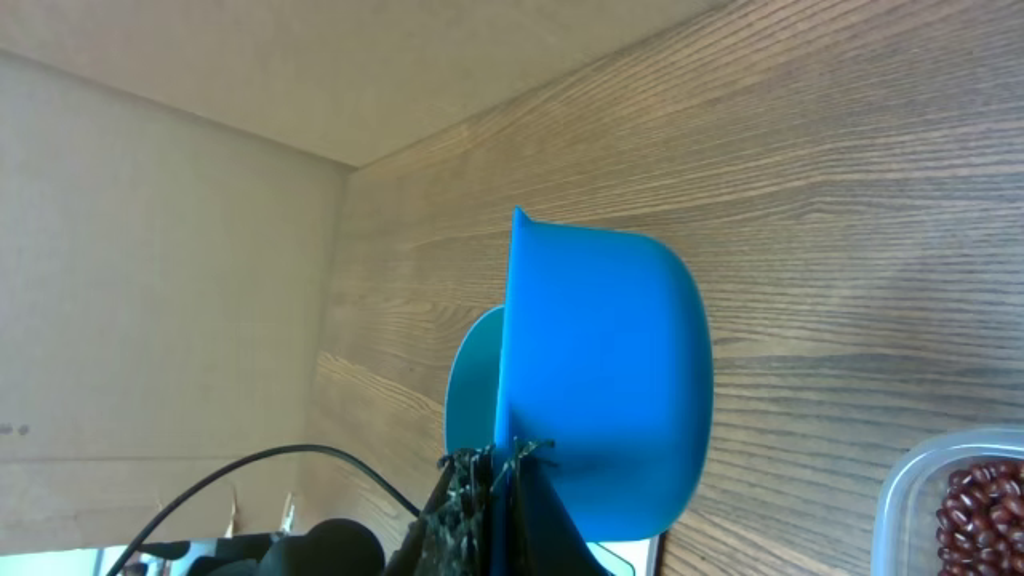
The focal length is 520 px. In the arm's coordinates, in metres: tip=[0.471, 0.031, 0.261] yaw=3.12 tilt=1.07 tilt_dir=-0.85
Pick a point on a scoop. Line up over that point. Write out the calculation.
Scoop: pixel (616, 376)
Where the gripper would land: (926, 452)
Gap right in the image ~ 0.014 m, ignoring height (the point only appears left of the landing spot because of the viewpoint)
Gap up in the image ~ 0.018 m
Image right, in the arm's axes = (cos(yaw), sin(yaw)) = (cos(3.12), sin(3.12)) = (-1.000, 0.022)
Image up, in the arm's axes = (-sin(yaw), cos(yaw)) = (-0.022, -1.000)
Move = gap right * image right + gap up * image up = 0.014 * (-1.000, 0.022) + 0.018 * (-0.022, -1.000) = (-0.014, -0.018) m
Goal = tip + move = (0.471, 0.031) + (-0.014, -0.018) = (0.457, 0.013) m
Distance to move = sqrt((-0.014)**2 + (-0.018)**2) = 0.023 m
Lined up already (within 0.02 m)? 0.023 >= 0.02, so no
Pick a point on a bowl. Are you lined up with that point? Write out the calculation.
Bowl: pixel (472, 381)
Where the gripper would land: (926, 452)
Gap right in the image ~ -0.287 m
Gap up in the image ~ 0.051 m
Image right, in the arm's axes = (cos(yaw), sin(yaw)) = (cos(3.12), sin(3.12)) = (-1.000, 0.022)
Image up, in the arm's axes = (-sin(yaw), cos(yaw)) = (-0.022, -1.000)
Move = gap right * image right + gap up * image up = -0.287 * (-1.000, 0.022) + 0.051 * (-0.022, -1.000) = (0.286, -0.057) m
Goal = tip + move = (0.471, 0.031) + (0.286, -0.057) = (0.757, -0.026) m
Distance to move = sqrt(0.286**2 + (-0.057)**2) = 0.292 m
Lined up (within 0.02 m)? 0.292 >= 0.02, so no
